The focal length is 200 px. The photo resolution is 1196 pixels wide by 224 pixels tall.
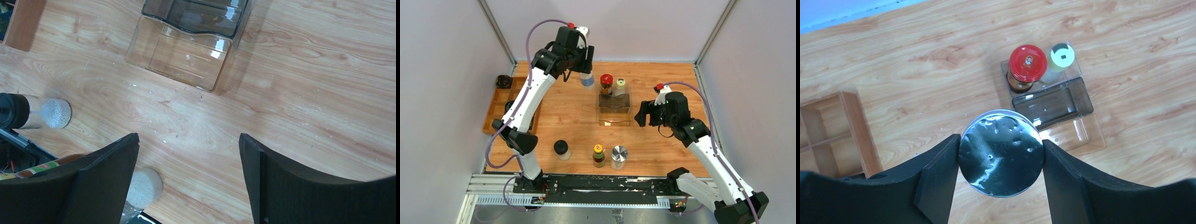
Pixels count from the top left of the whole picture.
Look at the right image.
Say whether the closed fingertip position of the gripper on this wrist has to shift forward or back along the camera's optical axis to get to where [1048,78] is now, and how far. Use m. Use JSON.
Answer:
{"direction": "forward", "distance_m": 0.299}

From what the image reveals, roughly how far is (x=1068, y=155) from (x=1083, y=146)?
0.422 meters

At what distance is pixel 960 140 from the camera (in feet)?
0.455

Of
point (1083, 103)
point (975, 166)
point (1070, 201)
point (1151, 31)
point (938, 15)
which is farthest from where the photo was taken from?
point (1151, 31)

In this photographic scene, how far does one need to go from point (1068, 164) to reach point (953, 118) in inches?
16.00

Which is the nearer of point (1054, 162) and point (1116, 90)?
point (1054, 162)

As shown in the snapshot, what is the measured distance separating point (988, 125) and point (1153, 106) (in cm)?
54.5

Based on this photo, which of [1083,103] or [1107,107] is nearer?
[1083,103]

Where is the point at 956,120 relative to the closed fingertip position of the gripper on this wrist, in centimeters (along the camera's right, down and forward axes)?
(-10.4, -0.3, 32.2)

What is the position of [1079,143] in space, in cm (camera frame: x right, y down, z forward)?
(18.8, 7.1, 48.5)

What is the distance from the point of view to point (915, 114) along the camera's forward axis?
0.466 m

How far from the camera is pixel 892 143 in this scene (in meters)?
0.459

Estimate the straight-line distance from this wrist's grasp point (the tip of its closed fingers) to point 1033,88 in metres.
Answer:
0.350

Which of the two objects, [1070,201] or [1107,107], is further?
[1107,107]

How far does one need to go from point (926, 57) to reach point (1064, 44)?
12.29 inches

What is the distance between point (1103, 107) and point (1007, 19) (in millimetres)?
319

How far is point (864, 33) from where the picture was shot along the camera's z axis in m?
0.470

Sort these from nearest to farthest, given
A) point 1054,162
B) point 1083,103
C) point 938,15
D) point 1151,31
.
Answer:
point 1054,162 < point 1083,103 < point 938,15 < point 1151,31

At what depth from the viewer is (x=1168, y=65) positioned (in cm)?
51.2

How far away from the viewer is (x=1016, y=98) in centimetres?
41.8

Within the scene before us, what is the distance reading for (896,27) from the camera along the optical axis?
1.560ft

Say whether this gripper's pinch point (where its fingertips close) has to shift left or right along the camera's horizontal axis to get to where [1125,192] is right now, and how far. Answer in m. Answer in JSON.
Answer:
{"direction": "right", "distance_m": 0.028}

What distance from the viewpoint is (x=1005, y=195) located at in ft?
0.424

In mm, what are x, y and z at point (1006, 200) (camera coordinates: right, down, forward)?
(12, 200, 467)

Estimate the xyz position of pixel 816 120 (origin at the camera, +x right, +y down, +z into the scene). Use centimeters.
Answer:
(-40.4, 1.3, 43.5)

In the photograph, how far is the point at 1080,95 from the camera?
44.7 cm

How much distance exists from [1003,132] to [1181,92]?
1.972ft
